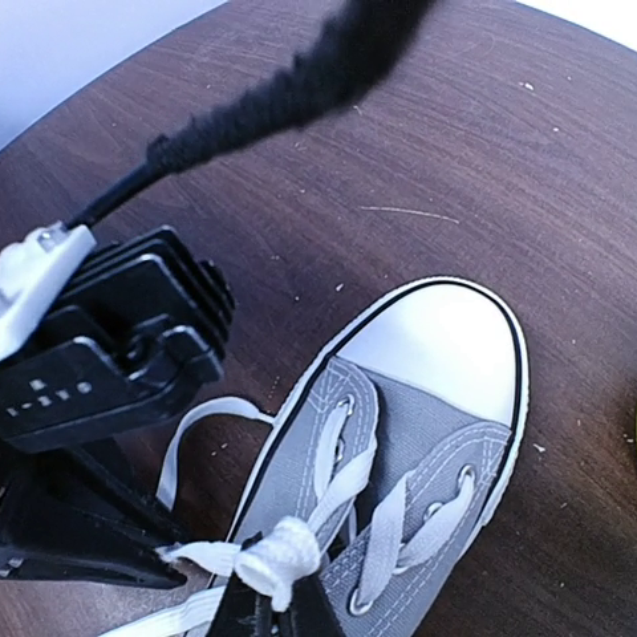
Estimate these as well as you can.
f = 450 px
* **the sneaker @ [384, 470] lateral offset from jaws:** 1.3 inches to the right
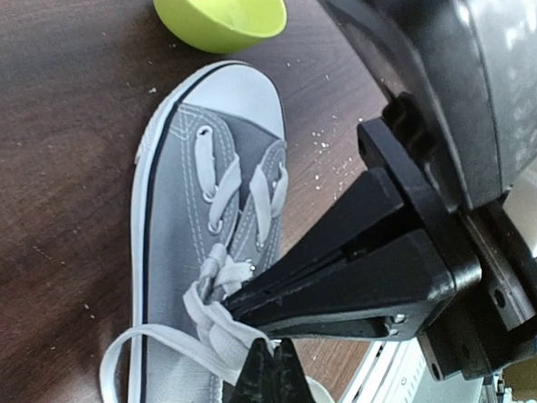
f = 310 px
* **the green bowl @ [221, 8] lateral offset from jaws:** 1.8 inches to the left
